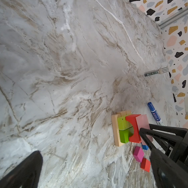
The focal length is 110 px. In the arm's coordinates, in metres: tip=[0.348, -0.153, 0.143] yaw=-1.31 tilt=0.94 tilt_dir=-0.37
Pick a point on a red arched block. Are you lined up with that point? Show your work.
Red arched block: pixel (136, 129)
Where the gripper would land, going straight down: (46, 140)
Offset right in the image ≈ 0.187 m
Offset up in the image ≈ 0.013 m
Image right, in the arm's axes = (cos(yaw), sin(yaw)) = (cos(-1.31), sin(-1.31)) = (0.258, -0.966)
Image up, in the arm's axes = (-sin(yaw), cos(yaw)) = (0.966, 0.258)
Move = offset right × image right + offset up × image up = 0.187 × (0.258, -0.966) + 0.013 × (0.966, 0.258) = (0.061, -0.177) m
New position = tip + move = (0.348, -0.153) + (0.061, -0.177) = (0.409, -0.330) m
Length of the move = √(0.061² + (-0.177)²) = 0.187 m
Lined up (within 0.02 m)? 0.187 ≥ 0.02, so no
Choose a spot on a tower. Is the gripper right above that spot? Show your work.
Tower: pixel (120, 129)
Where the gripper would land, going straight down: (46, 140)
Offset right in the image ≈ 0.175 m
Offset up in the image ≈ 0.010 m
Image right, in the arm's axes = (cos(yaw), sin(yaw)) = (cos(-1.31), sin(-1.31)) = (0.258, -0.966)
Image up, in the arm's axes = (-sin(yaw), cos(yaw)) = (0.966, 0.258)
Move = offset right × image right + offset up × image up = 0.175 × (0.258, -0.966) + 0.010 × (0.966, 0.258) = (0.055, -0.166) m
New position = tip + move = (0.348, -0.153) + (0.055, -0.166) = (0.403, -0.319) m
Length of the move = √(0.055² + (-0.166)²) = 0.175 m
Lined up (within 0.02 m)? 0.175 ≥ 0.02, so no
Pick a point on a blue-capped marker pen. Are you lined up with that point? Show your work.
Blue-capped marker pen: pixel (154, 113)
Where the gripper would land, going straight down: (46, 140)
Offset right in the image ≈ 0.392 m
Offset up in the image ≈ 0.059 m
Image right, in the arm's axes = (cos(yaw), sin(yaw)) = (cos(-1.31), sin(-1.31)) = (0.258, -0.966)
Image up, in the arm's axes = (-sin(yaw), cos(yaw)) = (0.966, 0.258)
Move = offset right × image right + offset up × image up = 0.392 × (0.258, -0.966) + 0.059 × (0.966, 0.258) = (0.158, -0.363) m
New position = tip + move = (0.348, -0.153) + (0.158, -0.363) = (0.506, -0.516) m
Length of the move = √(0.158² + (-0.363)²) = 0.396 m
Lined up (within 0.02 m)? 0.396 ≥ 0.02, so no
